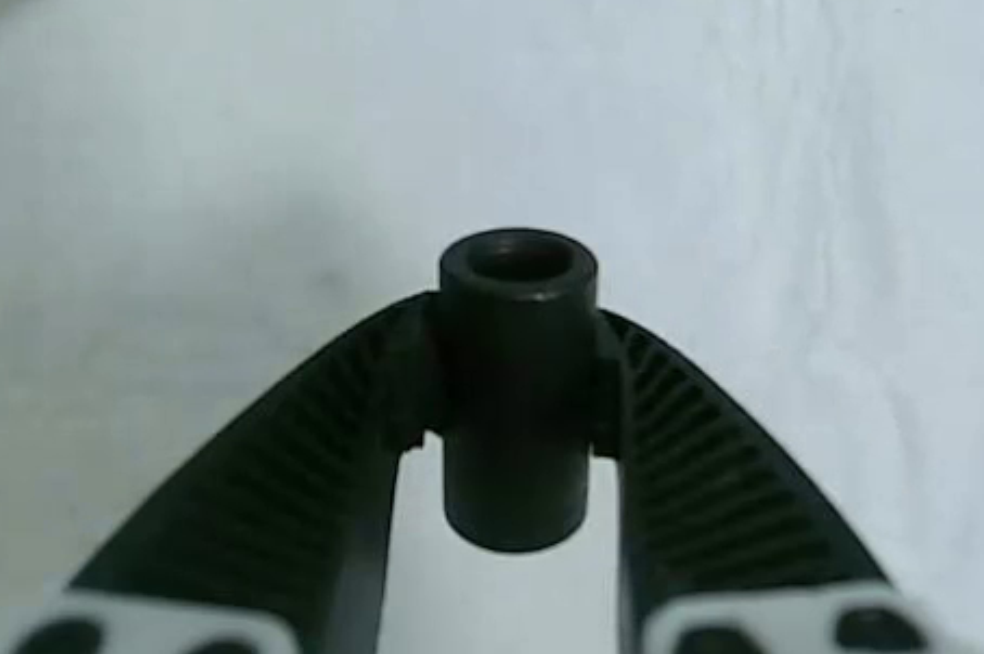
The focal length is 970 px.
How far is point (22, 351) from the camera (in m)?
0.178
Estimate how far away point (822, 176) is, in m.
0.191
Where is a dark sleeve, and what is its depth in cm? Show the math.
Location: (521, 397)
Edges: (519, 228), (532, 550)
Apparent size = sqrt((532 - 519)**2 + (550 - 228)**2) = 322 px
Actual size ~ 4.4 cm
Depth = focal length * actual size / apparent size = 970 * 4.4 / 322 = 13.3 cm
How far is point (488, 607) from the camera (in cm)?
16.8
